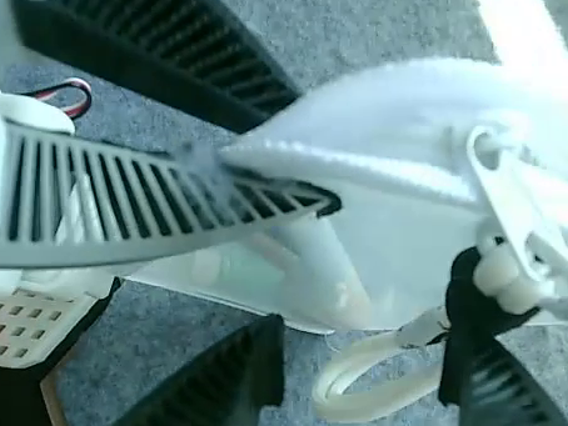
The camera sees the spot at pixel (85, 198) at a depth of 10.1 centimeters.
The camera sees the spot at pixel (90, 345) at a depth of 29.2 centimeters.
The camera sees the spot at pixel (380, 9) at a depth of 35.2 centimeters.
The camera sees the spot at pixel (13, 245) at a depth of 9.3 centimeters.
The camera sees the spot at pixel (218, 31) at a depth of 11.6 centimeters.
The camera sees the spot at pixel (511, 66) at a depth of 34.9 centimeters.
